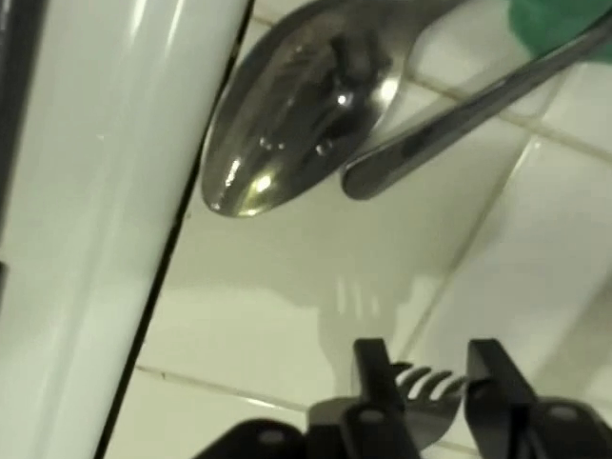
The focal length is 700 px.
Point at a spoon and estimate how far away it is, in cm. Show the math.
Pixel: (312, 88)
Endpoints: (296, 10), (393, 99)
Apparent size = sqrt((393 - 296)**2 + (99 - 10)**2) = 132 px
True size ~ 3.1 cm
Distance = focal length * true size / apparent size = 700 * 3.1 / 132 = 16.4 cm
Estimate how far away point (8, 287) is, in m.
0.208
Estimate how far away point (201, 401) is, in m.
0.232
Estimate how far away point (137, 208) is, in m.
0.194
